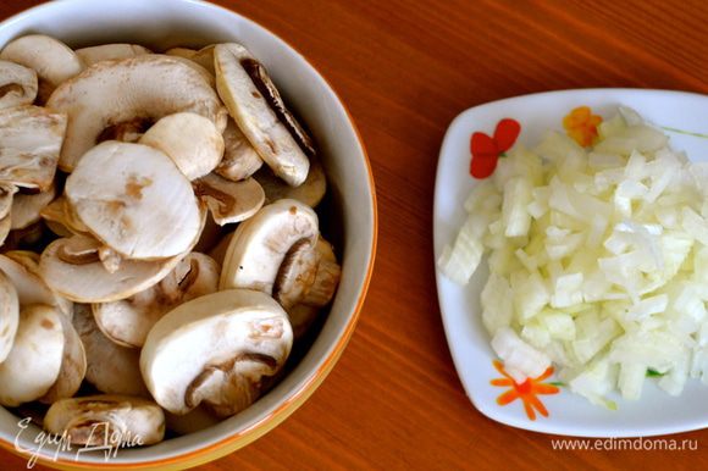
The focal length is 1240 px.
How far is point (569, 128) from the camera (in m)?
0.48
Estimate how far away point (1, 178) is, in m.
0.36
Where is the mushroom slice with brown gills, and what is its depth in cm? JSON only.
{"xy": [130, 100], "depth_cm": 37.9}
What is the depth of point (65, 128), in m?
0.37
